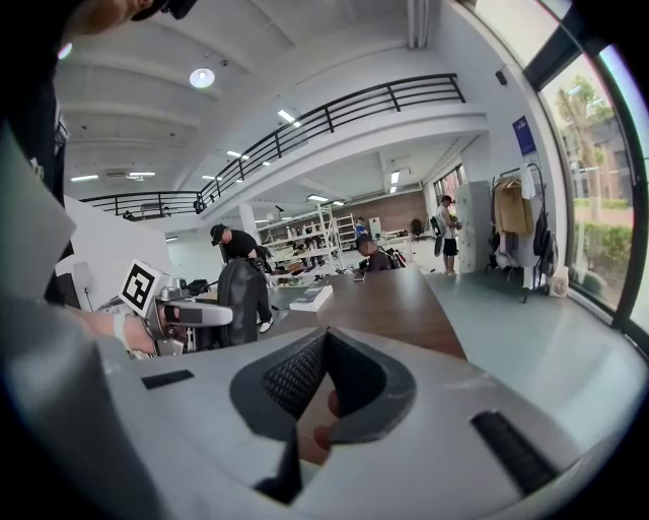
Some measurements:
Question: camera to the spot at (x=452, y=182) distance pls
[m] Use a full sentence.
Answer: The camera is separated from the spot at (x=452, y=182) by 3.63 m.

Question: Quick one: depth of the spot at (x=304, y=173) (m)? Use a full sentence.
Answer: Seen from the camera, the spot at (x=304, y=173) lies at a depth of 2.82 m.

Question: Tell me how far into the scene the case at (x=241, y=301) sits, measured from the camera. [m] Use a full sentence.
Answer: The distance from the camera to the case at (x=241, y=301) is 0.20 m.

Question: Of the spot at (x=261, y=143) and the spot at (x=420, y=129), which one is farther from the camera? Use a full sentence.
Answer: In terms of distance to the camera, between the spot at (x=420, y=129) and the spot at (x=261, y=143) the larger belongs to the spot at (x=261, y=143).

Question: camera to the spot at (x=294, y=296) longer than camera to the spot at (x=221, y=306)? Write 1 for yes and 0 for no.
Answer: 1

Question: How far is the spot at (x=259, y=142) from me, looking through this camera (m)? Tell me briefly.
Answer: The spot at (x=259, y=142) sits 3.09 m from the camera.

